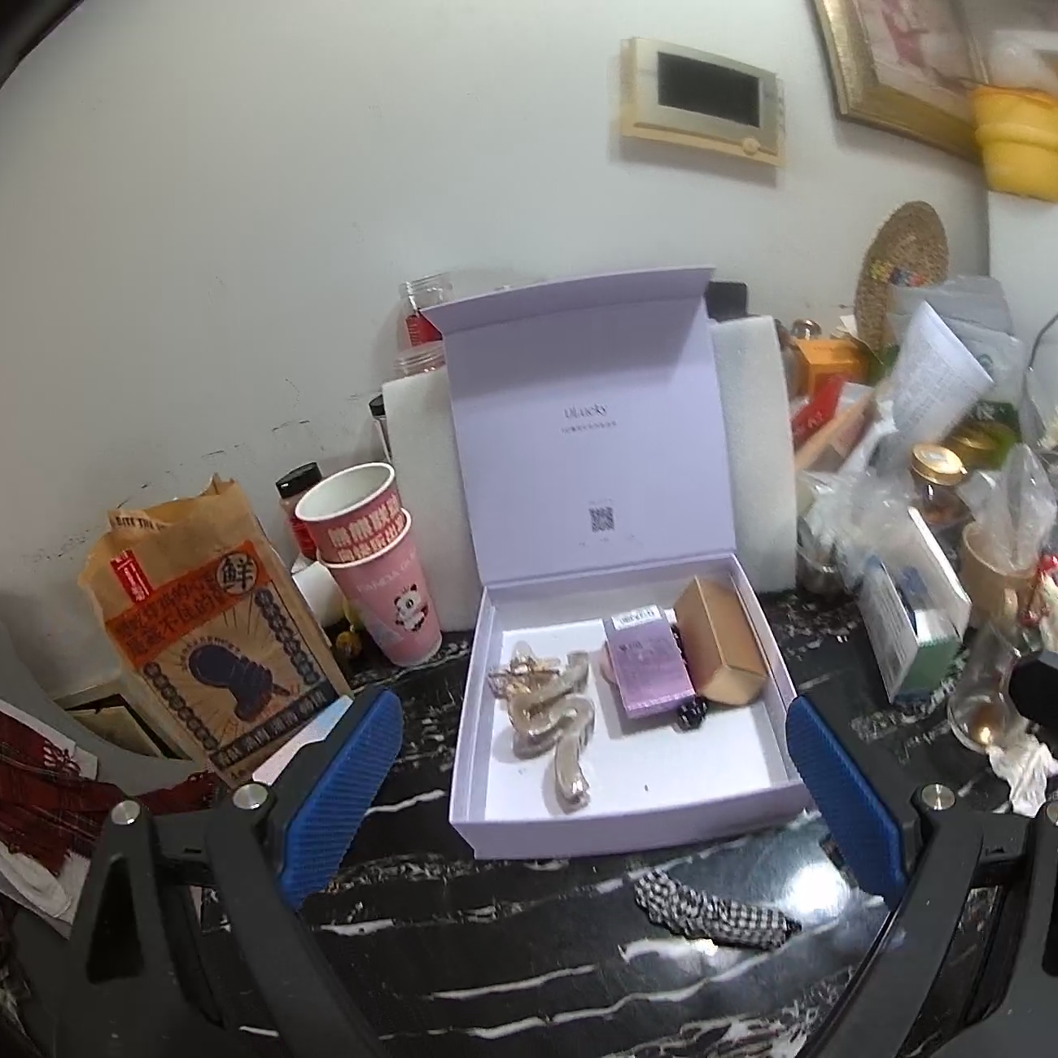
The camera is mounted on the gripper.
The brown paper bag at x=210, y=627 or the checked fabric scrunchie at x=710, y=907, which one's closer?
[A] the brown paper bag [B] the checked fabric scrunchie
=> [B]
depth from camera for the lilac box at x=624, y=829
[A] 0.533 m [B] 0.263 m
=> [B]
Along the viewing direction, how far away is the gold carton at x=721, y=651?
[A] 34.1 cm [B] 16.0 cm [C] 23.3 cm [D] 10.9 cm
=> [A]
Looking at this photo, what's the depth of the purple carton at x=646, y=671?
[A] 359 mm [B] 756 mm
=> [A]
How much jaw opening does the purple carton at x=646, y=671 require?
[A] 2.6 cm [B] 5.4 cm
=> [B]
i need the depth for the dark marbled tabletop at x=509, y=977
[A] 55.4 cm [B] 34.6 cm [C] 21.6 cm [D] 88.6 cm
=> [C]
